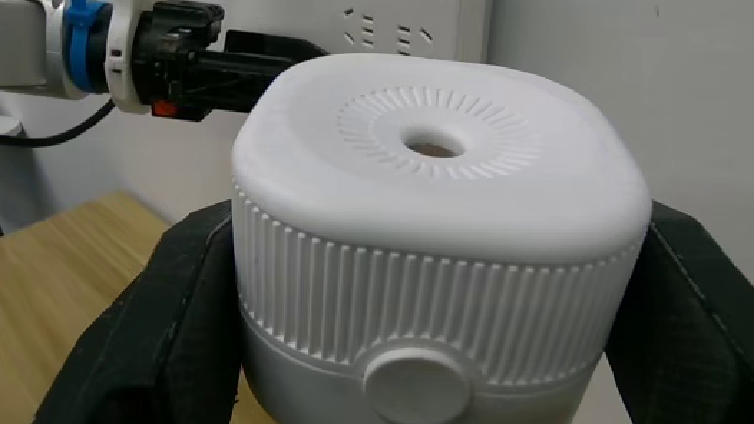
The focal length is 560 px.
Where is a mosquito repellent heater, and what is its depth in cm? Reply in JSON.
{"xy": [437, 264], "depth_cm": 6.2}
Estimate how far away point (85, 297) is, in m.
0.54
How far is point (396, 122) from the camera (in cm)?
8.6
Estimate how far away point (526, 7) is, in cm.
26.3
